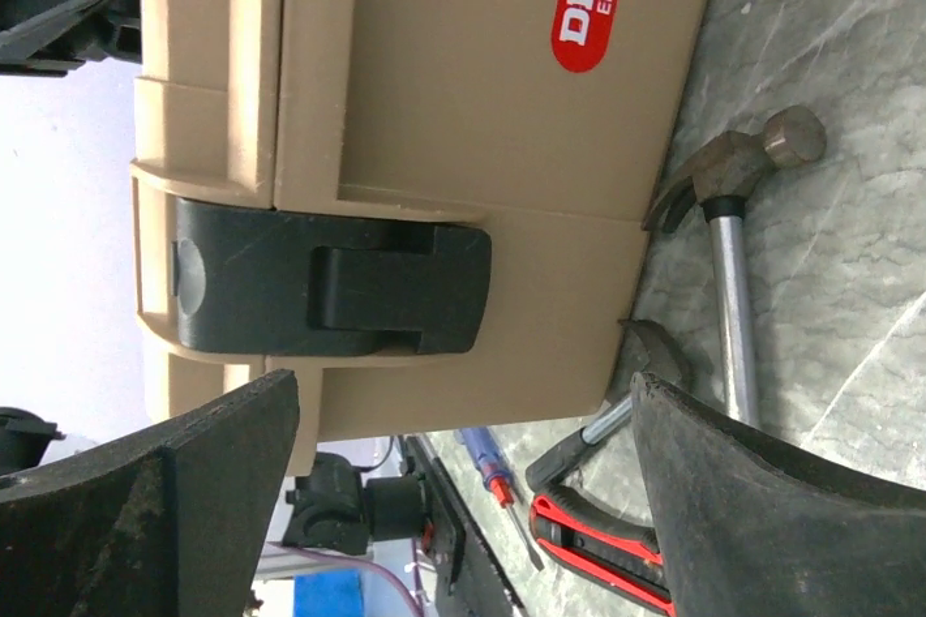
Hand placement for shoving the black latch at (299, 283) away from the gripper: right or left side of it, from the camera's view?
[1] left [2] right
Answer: [2] right
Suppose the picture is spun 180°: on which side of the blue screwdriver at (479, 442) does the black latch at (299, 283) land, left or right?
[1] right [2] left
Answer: [1] right
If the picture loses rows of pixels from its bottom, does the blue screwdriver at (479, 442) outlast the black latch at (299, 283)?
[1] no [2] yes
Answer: [1] no
